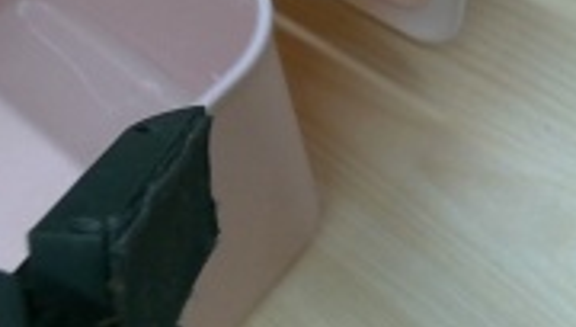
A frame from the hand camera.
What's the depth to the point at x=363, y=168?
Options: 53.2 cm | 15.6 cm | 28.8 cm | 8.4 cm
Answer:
28.8 cm
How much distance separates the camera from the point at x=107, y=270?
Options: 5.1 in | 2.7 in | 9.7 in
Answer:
2.7 in
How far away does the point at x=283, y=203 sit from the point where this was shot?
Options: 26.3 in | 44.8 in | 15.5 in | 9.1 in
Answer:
9.1 in
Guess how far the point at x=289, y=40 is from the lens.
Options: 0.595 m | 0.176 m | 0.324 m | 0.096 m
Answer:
0.324 m
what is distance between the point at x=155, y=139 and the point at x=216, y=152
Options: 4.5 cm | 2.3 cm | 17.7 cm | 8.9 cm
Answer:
8.9 cm
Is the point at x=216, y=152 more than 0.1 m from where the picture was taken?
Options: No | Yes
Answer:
Yes
